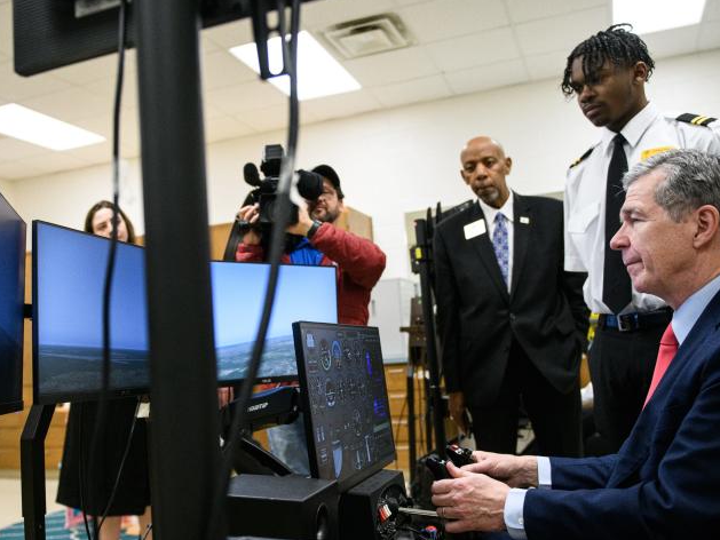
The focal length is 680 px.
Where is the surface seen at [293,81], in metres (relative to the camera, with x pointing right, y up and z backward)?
(-0.05, 0.13, -0.48)

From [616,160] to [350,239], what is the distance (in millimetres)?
838

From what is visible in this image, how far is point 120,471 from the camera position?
1.00 metres

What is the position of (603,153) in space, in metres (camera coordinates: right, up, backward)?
(0.76, 0.36, -2.21)

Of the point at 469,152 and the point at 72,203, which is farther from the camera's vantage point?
the point at 72,203

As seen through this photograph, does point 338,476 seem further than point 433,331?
No

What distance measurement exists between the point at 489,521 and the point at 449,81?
495 cm

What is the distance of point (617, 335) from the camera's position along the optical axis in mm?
1999

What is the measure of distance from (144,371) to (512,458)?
687mm

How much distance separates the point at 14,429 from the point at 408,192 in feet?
13.6

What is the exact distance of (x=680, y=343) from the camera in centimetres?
117

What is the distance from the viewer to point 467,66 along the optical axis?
17.5 ft

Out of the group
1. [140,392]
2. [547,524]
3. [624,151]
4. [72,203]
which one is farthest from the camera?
[72,203]

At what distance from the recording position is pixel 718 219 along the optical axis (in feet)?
3.86

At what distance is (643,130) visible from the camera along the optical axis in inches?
83.7

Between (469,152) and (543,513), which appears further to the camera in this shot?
(469,152)

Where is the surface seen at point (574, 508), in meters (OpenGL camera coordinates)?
(0.29, -0.33, -0.95)

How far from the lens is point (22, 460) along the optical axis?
934mm

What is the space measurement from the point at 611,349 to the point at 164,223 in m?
1.81

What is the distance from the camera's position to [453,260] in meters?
2.78

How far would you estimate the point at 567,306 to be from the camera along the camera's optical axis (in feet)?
8.64

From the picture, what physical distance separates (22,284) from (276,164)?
2.55 feet

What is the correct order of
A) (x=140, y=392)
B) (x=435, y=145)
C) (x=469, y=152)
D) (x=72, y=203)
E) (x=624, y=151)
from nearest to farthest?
1. (x=140, y=392)
2. (x=624, y=151)
3. (x=469, y=152)
4. (x=435, y=145)
5. (x=72, y=203)
